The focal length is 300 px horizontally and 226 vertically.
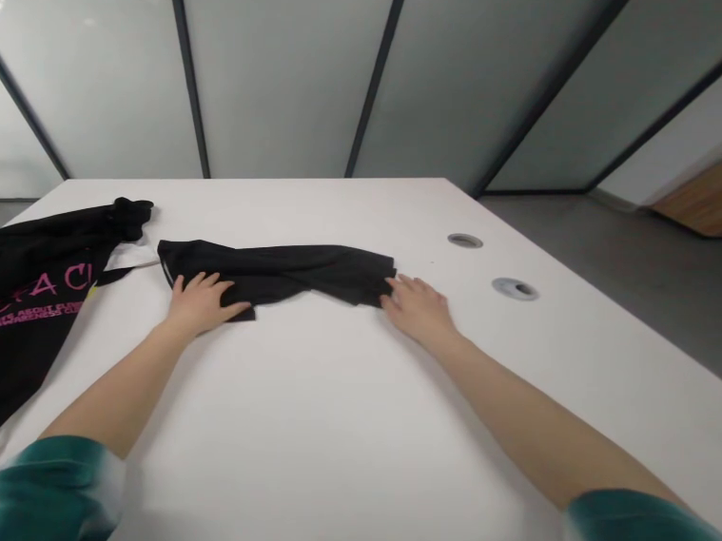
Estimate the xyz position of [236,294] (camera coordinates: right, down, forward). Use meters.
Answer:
(-0.202, 0.055, 0.465)

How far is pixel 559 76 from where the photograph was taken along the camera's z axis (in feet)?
6.347

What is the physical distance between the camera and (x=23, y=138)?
1138 mm

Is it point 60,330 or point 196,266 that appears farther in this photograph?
point 196,266

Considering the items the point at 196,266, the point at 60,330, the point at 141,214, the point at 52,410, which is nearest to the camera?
the point at 52,410

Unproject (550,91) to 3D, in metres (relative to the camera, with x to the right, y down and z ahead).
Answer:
(0.994, -1.327, 2.013)

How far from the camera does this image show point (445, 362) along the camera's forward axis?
0.446m

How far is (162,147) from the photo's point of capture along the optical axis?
1.556 m

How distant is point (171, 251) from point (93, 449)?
348 mm

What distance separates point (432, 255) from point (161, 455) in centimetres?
62.3

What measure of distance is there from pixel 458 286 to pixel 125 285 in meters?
0.606

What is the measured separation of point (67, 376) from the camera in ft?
0.994

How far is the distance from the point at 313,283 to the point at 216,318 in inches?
7.90

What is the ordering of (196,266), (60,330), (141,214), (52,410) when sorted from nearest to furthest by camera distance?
(52,410)
(60,330)
(196,266)
(141,214)

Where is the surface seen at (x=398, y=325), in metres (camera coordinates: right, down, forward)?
(0.049, 0.106, 0.490)

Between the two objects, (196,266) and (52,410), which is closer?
(52,410)

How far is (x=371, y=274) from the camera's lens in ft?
1.920

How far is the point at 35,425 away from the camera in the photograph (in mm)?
254

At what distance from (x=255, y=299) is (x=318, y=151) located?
6.079ft

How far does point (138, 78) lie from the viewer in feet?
4.018

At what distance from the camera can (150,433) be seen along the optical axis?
0.289 meters

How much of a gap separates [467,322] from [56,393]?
599mm

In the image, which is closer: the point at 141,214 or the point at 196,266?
the point at 196,266
